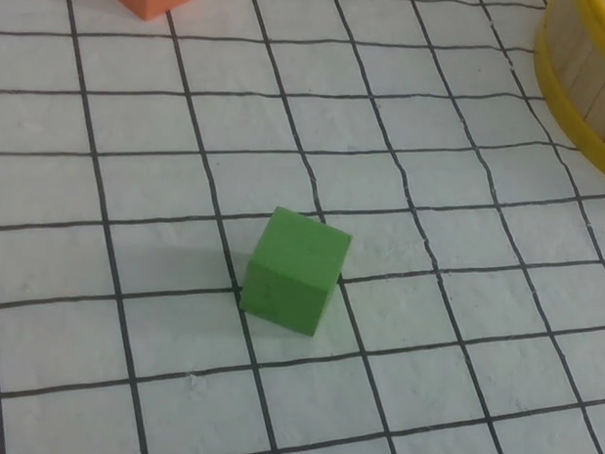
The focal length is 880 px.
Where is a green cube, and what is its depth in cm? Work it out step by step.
Location: (303, 246)
Edge pixels: (273, 322), (313, 220)
Size in pixels = √((313 - 273)² + (322 - 220)²) = 110 px
Real size ≈ 4.8 cm
Depth = focal length · real size / size in pixels = 880 · 4.8 / 110 = 38.4 cm
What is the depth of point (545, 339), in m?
0.439
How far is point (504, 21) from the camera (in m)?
0.581
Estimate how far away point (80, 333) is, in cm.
36.2
